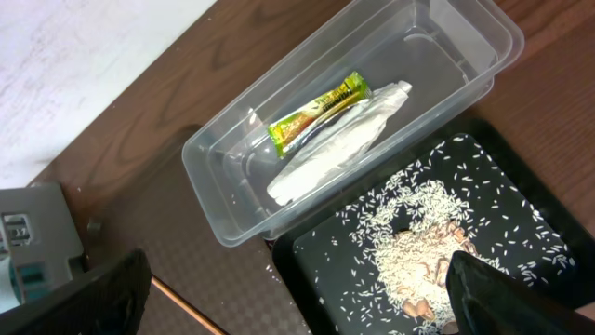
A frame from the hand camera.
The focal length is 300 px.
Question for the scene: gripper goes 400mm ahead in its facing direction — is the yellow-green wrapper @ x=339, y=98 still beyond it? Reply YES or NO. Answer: NO
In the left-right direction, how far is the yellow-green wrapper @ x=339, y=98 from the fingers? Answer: Right by 0.051m
